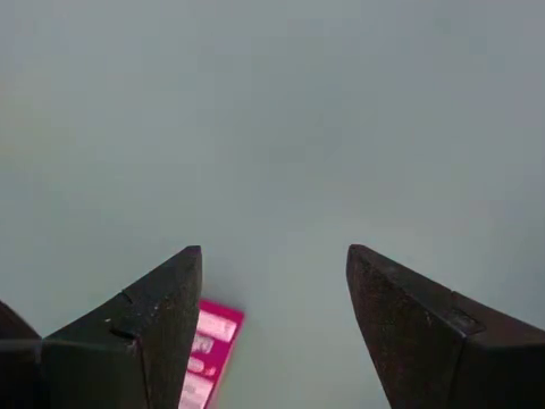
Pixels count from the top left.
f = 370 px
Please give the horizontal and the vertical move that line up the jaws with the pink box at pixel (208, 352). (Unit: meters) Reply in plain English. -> For the TCP to aim directly at the pink box at pixel (208, 352), the required in-plane correction is 0.036 meters to the left and 0.109 meters down.
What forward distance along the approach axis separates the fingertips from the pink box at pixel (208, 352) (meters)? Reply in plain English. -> Depth-wise, along the approach, the pink box at pixel (208, 352) lies in front of the fingers by 0.084 meters.
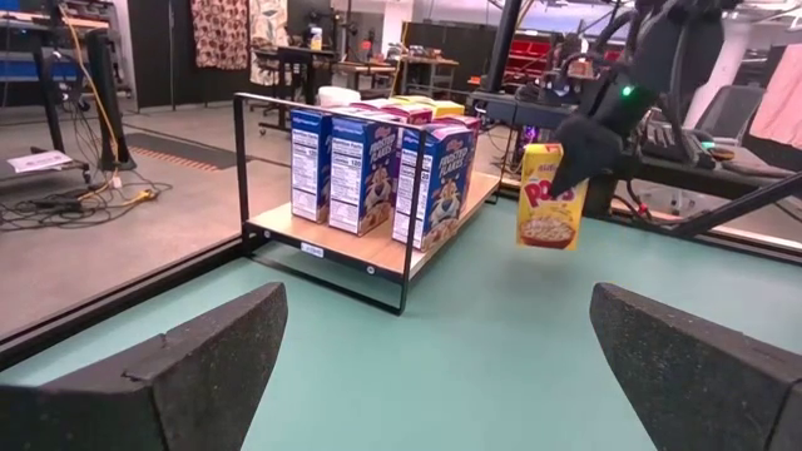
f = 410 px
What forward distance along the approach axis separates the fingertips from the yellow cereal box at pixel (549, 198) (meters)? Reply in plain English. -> Depth-wise, along the approach, the yellow cereal box at pixel (549, 198) lies in front of the fingers by 0.349 meters.
